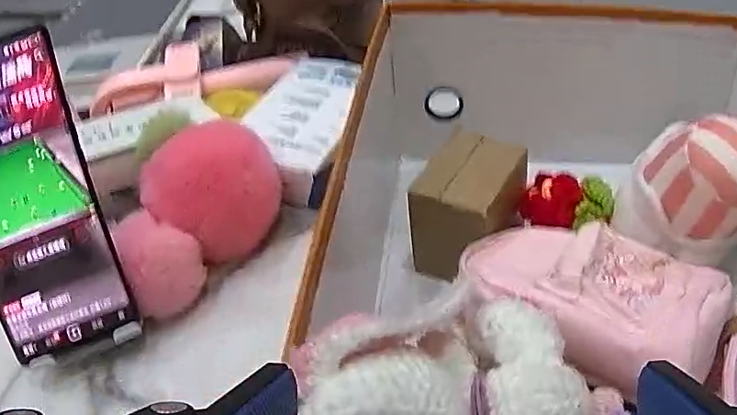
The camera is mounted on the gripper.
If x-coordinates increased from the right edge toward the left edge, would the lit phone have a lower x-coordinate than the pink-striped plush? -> No
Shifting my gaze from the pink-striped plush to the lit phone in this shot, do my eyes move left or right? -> Left
